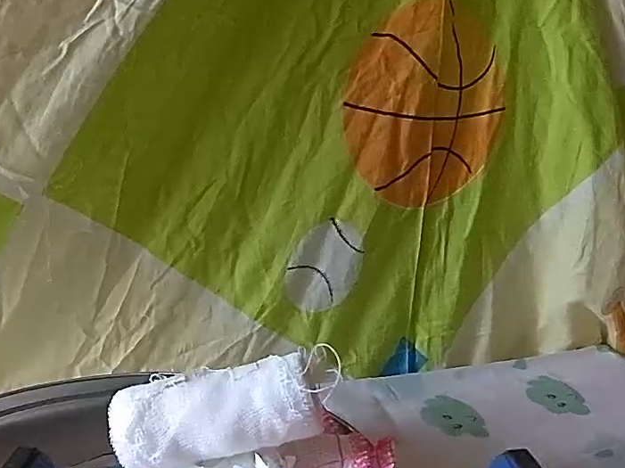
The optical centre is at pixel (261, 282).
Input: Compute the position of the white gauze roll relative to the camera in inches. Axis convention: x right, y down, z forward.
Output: [-1.3, 1.8, 7.6]
